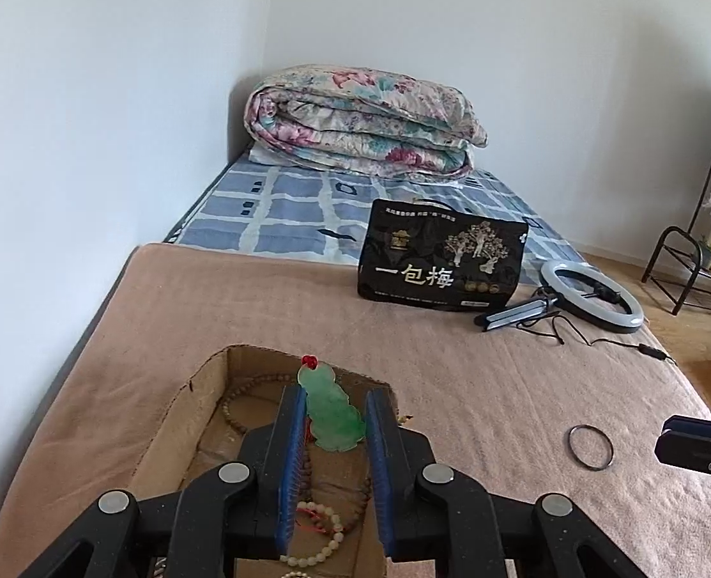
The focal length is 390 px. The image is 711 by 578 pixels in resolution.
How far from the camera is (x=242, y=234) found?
0.706m

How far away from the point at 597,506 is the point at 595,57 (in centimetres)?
193.0

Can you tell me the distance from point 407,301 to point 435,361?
123mm

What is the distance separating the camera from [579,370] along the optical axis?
51.1cm

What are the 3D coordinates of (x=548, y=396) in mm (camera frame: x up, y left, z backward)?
(-137, -252, -454)

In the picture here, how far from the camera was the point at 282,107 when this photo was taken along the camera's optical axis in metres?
1.050

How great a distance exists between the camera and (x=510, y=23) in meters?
1.320

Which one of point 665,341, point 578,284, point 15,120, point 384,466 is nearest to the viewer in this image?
point 384,466

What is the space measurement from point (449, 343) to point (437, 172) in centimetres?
82.1

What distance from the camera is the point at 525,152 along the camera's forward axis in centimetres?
164.8

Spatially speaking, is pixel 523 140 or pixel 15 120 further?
pixel 523 140

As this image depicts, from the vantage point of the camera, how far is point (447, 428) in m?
0.390

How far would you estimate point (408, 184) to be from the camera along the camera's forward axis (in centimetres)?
118.3

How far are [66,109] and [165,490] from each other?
38.2 centimetres

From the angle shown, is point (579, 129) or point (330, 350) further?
point (579, 129)

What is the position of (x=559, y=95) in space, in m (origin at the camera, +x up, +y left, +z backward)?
(0.896, -0.957, -1.497)

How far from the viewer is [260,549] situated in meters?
0.060

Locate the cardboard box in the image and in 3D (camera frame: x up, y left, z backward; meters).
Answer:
(178, 426), at (-0.111, 0.142, -0.283)

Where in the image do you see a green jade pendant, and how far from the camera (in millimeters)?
[331, 414], 121 millimeters
